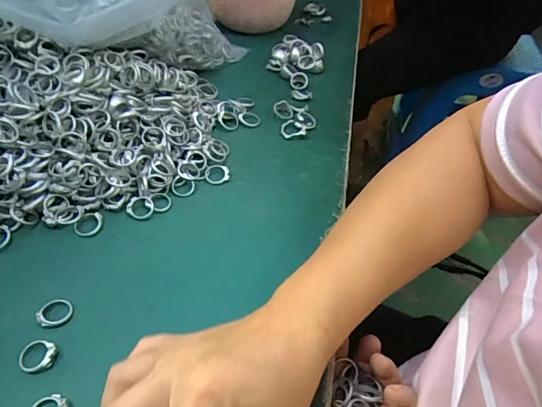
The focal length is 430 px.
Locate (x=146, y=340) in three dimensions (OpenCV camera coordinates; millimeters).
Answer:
(-73, 81, 252)

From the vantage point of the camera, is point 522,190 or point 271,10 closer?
point 522,190

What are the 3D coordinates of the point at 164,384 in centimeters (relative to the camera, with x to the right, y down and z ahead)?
(-5.3, 9.1, 21.2)

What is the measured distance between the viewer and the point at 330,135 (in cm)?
44.3

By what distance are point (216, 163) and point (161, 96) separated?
0.080 m

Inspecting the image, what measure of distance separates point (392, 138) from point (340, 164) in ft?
3.114

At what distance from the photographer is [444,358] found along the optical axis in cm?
28.5

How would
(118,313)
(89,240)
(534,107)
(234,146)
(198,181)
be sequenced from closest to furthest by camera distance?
1. (534,107)
2. (118,313)
3. (89,240)
4. (198,181)
5. (234,146)

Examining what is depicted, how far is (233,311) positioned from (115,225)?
0.126 m

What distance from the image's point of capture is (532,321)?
20.6 centimetres

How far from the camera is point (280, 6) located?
22.04 inches

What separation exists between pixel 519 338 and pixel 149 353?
0.636 feet

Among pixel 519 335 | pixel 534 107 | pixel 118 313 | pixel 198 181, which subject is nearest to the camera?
pixel 519 335

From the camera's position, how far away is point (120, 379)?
222 millimetres

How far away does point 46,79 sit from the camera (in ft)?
1.210

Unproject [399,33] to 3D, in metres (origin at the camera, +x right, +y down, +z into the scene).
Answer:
(0.303, -0.397, 1.008)

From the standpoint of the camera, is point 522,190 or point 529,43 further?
point 529,43

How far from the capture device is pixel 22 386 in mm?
253

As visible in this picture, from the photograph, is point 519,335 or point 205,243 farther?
point 205,243

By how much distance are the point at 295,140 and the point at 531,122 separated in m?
0.225

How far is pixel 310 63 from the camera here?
0.522m

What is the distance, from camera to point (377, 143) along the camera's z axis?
130.1cm

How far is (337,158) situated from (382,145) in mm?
938
